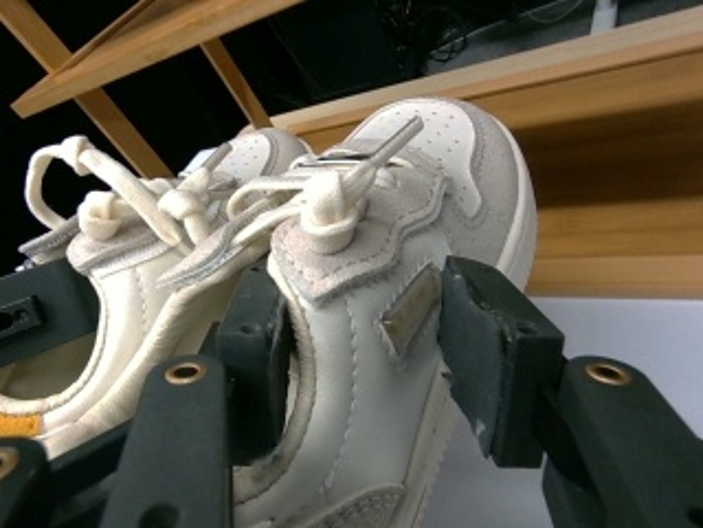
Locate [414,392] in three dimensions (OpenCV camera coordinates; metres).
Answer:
(0.012, 0.025, 0.093)

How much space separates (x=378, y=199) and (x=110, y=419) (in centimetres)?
8.1

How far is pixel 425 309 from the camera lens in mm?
98

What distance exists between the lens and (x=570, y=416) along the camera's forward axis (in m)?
0.07

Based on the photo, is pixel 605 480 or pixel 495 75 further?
pixel 495 75

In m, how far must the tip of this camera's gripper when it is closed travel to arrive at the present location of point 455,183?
0.04

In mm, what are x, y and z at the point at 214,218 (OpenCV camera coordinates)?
(-40, -13, 138)

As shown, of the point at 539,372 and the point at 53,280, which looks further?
the point at 53,280

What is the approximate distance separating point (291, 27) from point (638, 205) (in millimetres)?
1550

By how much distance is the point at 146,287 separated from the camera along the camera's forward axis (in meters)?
0.12

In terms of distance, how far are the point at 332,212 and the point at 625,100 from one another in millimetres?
327

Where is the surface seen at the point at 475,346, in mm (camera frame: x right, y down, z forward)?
(21, 14, 82)

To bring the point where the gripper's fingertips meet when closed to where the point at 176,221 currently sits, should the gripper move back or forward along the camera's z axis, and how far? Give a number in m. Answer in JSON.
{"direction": "forward", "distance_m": 0.020}

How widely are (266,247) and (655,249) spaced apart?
22.2 centimetres

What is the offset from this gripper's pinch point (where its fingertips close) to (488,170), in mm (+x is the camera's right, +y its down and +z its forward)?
(38, -34, 30)

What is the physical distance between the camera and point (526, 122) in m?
0.36

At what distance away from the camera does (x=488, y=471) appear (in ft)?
0.71

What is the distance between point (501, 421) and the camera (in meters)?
0.07

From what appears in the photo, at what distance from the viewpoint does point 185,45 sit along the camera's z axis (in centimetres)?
21.2

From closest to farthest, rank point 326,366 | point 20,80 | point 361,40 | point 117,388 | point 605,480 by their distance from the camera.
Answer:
1. point 605,480
2. point 326,366
3. point 117,388
4. point 20,80
5. point 361,40

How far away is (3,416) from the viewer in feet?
0.41

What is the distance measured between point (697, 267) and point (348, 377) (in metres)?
0.22

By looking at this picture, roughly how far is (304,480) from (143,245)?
0.277 feet

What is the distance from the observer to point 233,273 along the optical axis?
0.386ft

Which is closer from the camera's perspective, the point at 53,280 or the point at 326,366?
the point at 326,366

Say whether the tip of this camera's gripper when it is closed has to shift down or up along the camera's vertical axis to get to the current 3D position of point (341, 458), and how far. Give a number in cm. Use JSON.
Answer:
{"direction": "down", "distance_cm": 2.7}

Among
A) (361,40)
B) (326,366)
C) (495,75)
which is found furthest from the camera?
(361,40)
